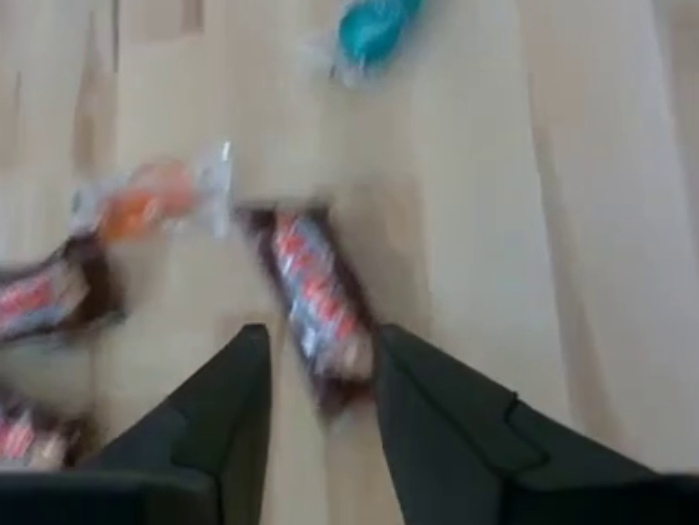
Q: What is the distance between the camera and the surface at (645, 460)?
A. 13.8 inches
B. 3.1 inches
C. 8.3 inches
D. 5.1 inches
A: C
Q: Say the depth of the surface at (162, 93).
A. 2.1 inches
B. 1.0 inches
C. 10.1 inches
D. 4.6 inches
A: C
Q: Of the surface at (150, 159) and the surface at (583, 451), which sits deeper in the scene?
A. the surface at (583, 451)
B. the surface at (150, 159)
A: B
Q: How far into the scene is the surface at (516, 159), counting from the camera?
A. 25.0 inches
B. 9.1 inches
C. 15.1 inches
A: B
